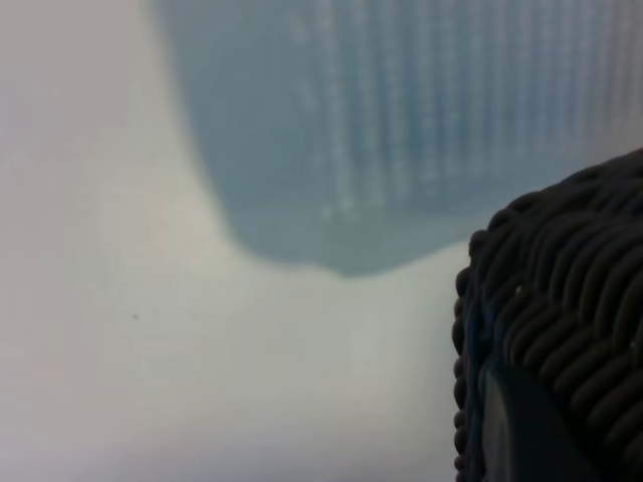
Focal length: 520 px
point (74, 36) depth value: 19.2 centimeters
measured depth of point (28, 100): 19.7 centimeters
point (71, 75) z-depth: 19.7 centimeters
